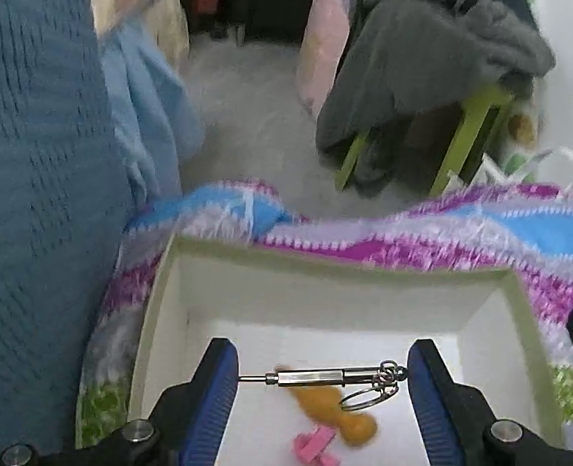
Query: Please give distance of pixel (89, 257) from pixel (89, 153). Measure in inches.
Result: About 2.8 inches.
Query: the camera and pixel (486, 428) less than 1.2 inches apart? Answer yes or no.
Result: No.
Query: How far does pixel (486, 428) sit from pixel (421, 165), in inches?
Result: About 47.7 inches.
Query: Pixel (115, 13) is how far from pixel (382, 382), in inches?
Result: About 14.1 inches.
Query: Find the distance between pixel (89, 153) and the camera. Measure in inches.
Result: About 10.5 inches.
Query: Which object, pixel (89, 257) or pixel (64, 161), has more distance to the camera?
Result: Pixel (89, 257).
